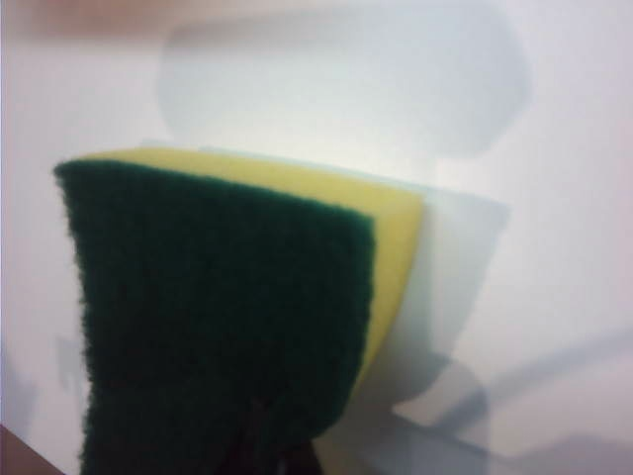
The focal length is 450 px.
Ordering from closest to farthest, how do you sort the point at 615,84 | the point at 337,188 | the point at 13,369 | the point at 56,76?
the point at 615,84
the point at 337,188
the point at 56,76
the point at 13,369

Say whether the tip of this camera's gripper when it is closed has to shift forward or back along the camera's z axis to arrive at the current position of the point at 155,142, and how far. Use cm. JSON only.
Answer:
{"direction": "forward", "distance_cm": 3.4}

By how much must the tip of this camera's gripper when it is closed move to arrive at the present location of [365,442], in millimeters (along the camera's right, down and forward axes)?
(19, 11, 10)

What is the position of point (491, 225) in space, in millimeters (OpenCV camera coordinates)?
(33, -2, 87)

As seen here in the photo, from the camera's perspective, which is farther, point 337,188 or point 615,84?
point 337,188

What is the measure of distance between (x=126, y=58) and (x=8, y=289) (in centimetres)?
11.0

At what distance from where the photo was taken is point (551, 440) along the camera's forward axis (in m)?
0.086

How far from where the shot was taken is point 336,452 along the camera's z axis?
11.0cm

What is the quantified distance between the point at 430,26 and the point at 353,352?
6.4 cm

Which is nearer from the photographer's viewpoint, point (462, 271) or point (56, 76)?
point (462, 271)

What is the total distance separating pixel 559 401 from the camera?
0.276ft

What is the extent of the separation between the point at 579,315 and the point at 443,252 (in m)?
0.026

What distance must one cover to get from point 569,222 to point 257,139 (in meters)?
0.071

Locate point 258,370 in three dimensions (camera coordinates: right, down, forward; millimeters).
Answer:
(-12, 25, 84)

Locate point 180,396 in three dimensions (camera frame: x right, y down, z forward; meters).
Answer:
(-0.028, 0.032, 0.090)

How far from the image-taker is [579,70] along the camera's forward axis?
0.254 ft

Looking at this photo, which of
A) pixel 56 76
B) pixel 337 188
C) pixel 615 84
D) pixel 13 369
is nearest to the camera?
pixel 615 84

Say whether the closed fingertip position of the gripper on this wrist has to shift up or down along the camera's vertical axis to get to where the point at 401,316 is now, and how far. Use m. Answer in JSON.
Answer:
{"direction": "up", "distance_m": 0.020}

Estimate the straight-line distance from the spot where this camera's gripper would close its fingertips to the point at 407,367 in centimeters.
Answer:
2.9

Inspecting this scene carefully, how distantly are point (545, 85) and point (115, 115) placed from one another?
117 millimetres

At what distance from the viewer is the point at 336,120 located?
101 mm

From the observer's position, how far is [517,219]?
84mm

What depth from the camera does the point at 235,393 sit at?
0.281 feet

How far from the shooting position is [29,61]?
156 millimetres

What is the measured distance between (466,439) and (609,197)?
0.055 m

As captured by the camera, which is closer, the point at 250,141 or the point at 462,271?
the point at 462,271

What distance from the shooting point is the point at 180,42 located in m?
0.121
